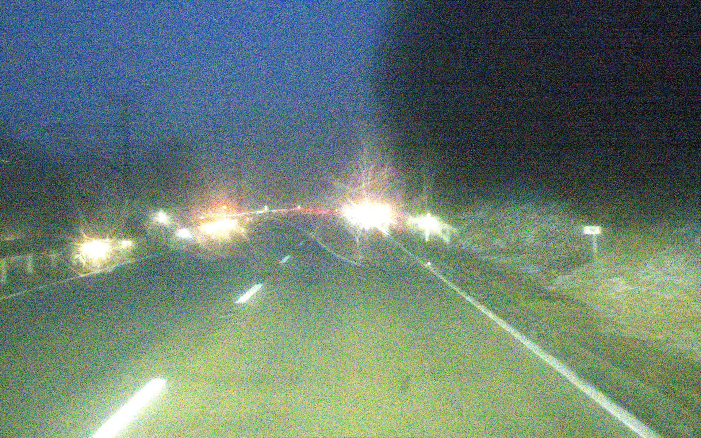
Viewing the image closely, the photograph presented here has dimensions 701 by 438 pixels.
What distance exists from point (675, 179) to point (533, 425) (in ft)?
66.7

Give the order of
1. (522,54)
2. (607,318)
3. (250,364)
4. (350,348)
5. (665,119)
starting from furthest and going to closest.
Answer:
(522,54), (665,119), (607,318), (350,348), (250,364)

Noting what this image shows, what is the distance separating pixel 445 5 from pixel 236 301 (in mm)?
32204

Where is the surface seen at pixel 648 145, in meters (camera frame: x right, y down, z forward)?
(6.83, -1.56, 28.45)

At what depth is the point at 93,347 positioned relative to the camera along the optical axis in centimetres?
1281

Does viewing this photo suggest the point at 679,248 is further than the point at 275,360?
Yes

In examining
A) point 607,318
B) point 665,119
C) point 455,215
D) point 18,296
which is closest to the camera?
point 607,318

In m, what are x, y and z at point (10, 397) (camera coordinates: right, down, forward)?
(-2.55, 1.37, 9.43)

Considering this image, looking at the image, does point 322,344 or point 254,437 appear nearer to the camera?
point 254,437

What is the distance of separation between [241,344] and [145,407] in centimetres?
402

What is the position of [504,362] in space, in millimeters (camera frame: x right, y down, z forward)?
(1478, 1394, 11823)

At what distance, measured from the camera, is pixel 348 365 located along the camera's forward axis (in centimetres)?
1150

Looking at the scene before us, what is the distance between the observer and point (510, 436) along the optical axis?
26.4ft

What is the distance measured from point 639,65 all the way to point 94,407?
21.3m

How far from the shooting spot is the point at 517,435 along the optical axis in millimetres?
8085

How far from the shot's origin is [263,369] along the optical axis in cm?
1138

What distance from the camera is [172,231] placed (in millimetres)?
42337

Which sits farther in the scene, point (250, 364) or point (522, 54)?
point (522, 54)

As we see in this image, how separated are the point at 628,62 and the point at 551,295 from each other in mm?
14461

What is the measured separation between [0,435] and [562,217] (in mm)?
28163

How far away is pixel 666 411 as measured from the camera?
8930 mm

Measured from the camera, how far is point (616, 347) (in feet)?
38.7

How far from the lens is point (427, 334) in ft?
46.3
